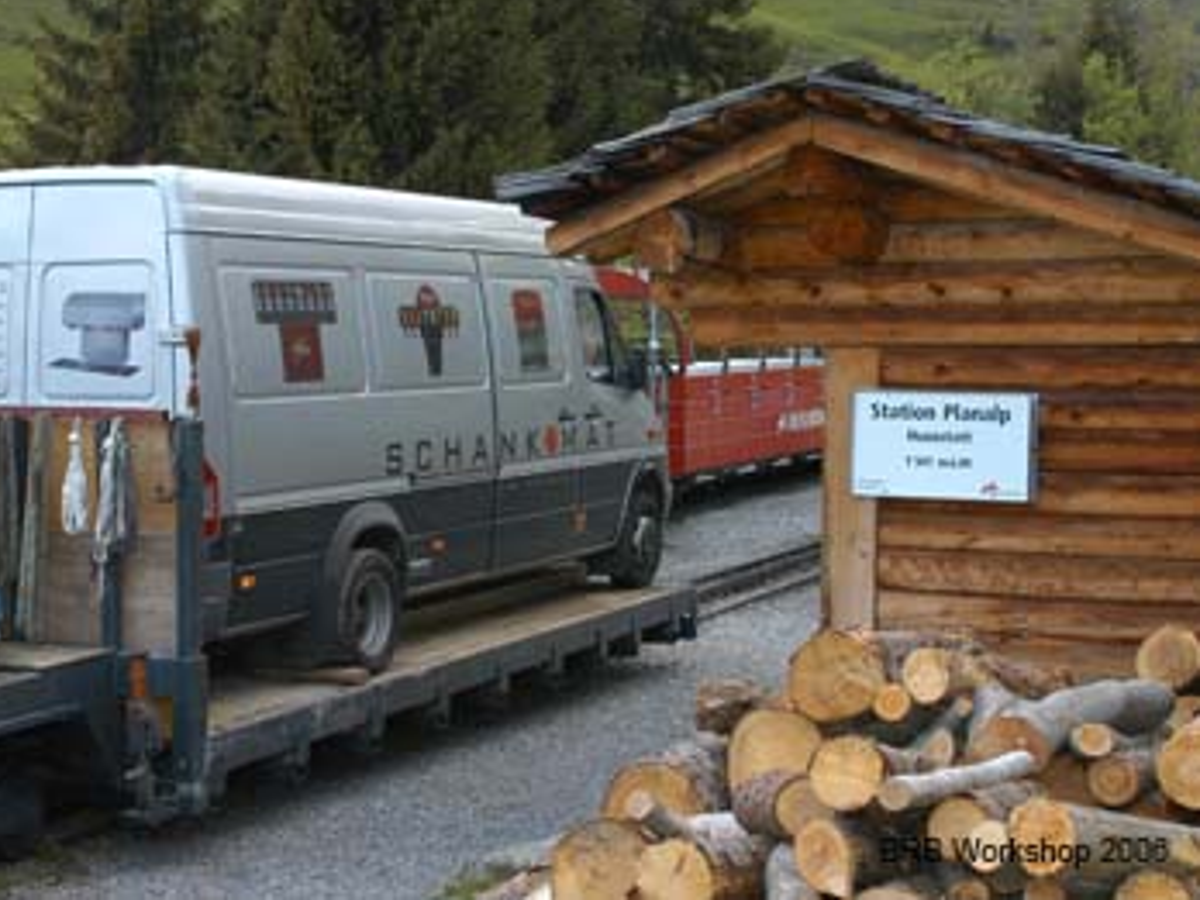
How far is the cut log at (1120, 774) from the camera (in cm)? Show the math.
Opposite edges: (1086, 778), (1153, 778)
Actual span ≈ 21.0 cm
Apparent span = 1153 - 1086 = 67 px
Focal length ≈ 2100 px
Distance = focal length × actual span / apparent span = 2100 × 21.0 / 67 = 658.2 cm
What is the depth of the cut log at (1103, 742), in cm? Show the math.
Opposite edges: (1067, 741), (1130, 743)
Actual span ≈ 20.0 cm
Apparent span = √((1130 - 1067)² + (743 - 741)²) = 63 px
Distance = focal length × actual span / apparent span = 2100 × 20.0 / 63 = 666.7 cm
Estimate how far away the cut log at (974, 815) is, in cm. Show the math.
Opposite edges: (944, 859), (1027, 780)
Actual span ≈ 33.0 cm
Apparent span = √((1027 - 944)² + (859 - 780)²) = 115 px
Distance = focal length × actual span / apparent span = 2100 × 33.0 / 115 = 602.6 cm
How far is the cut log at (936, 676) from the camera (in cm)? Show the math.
Opposite edges: (900, 676), (963, 676)
Actual span ≈ 21.0 cm
Apparent span = 963 - 900 = 63 px
Distance = focal length × actual span / apparent span = 2100 × 21.0 / 63 = 700.0 cm
